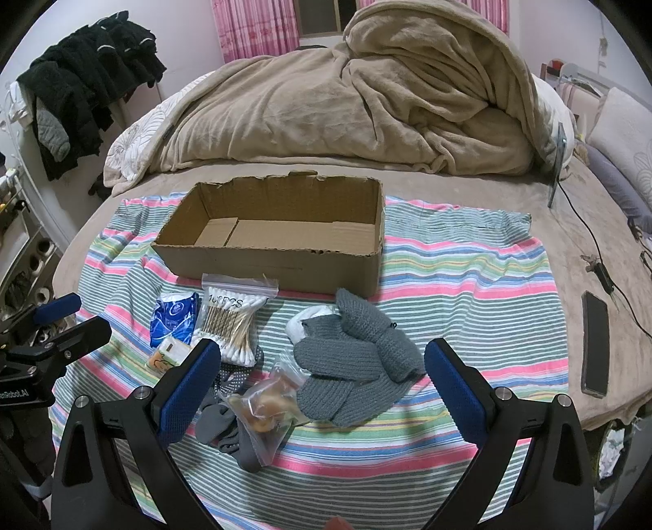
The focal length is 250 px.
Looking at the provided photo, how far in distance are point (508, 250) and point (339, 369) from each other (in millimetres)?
294

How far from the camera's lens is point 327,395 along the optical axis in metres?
0.147

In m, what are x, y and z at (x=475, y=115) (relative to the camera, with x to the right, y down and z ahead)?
(0.316, -0.313, 0.376)

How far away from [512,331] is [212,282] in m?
0.333

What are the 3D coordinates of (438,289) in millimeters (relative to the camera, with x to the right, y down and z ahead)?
(120, 23, 238)

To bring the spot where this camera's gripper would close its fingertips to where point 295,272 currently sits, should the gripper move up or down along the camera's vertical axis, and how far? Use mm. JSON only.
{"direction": "up", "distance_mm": 32}

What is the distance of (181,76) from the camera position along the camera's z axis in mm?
1584

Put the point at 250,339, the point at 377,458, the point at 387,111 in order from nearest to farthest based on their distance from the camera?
the point at 377,458, the point at 250,339, the point at 387,111

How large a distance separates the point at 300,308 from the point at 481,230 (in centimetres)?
27.9

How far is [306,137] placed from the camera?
460 millimetres

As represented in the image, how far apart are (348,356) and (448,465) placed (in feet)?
0.389

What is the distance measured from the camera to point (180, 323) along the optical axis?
0.235 meters

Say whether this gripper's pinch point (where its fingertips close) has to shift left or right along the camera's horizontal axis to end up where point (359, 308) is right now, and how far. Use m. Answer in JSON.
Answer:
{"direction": "right", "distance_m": 0.028}

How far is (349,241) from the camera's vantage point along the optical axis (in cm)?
30.3

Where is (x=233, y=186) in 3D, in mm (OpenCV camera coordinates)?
(-120, -110, 314)

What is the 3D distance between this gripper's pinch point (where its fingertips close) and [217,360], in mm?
56

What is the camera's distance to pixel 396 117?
0.406 meters

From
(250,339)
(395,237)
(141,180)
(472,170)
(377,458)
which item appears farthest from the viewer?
(141,180)

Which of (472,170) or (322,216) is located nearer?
(322,216)

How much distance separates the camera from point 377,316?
189 millimetres

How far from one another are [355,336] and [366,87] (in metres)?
0.466

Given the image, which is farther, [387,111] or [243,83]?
[243,83]

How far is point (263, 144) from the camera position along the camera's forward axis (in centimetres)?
49.0

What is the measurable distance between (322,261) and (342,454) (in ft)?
0.536

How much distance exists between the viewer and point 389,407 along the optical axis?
0.575 feet

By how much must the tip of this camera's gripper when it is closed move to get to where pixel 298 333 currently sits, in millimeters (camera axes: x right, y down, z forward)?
(-22, 22, 87)

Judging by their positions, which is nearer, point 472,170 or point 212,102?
point 472,170
